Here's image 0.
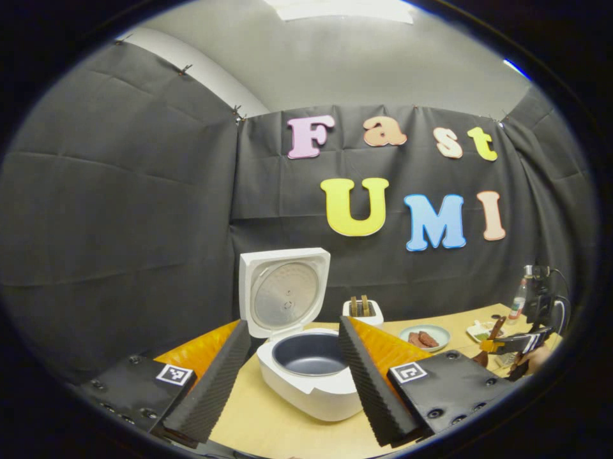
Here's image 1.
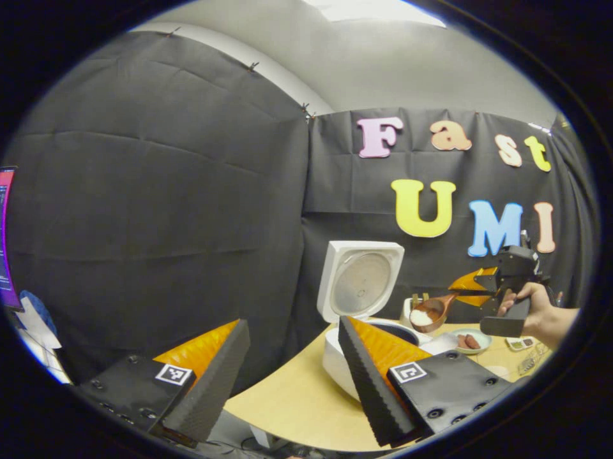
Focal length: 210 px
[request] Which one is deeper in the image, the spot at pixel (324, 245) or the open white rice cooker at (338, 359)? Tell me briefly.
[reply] The spot at pixel (324, 245) is further.
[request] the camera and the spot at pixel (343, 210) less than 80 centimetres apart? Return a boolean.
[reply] false
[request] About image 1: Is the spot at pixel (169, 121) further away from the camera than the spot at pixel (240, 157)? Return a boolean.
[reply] false
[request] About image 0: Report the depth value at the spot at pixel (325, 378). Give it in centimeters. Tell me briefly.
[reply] 31.0 centimetres from the camera.
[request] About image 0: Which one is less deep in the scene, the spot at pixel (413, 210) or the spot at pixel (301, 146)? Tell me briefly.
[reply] The spot at pixel (413, 210) sits closer.
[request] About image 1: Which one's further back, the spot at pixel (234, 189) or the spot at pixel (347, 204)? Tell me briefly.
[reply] The more distant is the spot at pixel (347, 204).
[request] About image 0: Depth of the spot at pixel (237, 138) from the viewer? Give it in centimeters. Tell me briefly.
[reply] 127.7 centimetres, roughly.
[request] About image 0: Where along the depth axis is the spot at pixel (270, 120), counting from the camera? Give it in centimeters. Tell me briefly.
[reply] Roughly 124.0 centimetres.
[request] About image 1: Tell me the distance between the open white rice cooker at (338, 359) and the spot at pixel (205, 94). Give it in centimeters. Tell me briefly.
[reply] It's about 117.1 centimetres.
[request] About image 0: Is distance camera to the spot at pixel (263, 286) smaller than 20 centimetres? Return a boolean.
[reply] false
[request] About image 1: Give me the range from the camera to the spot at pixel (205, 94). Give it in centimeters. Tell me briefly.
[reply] Looks like 61.6 centimetres.
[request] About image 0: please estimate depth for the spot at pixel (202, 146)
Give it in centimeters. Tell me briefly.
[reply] It's roughly 92.6 centimetres from the lens.
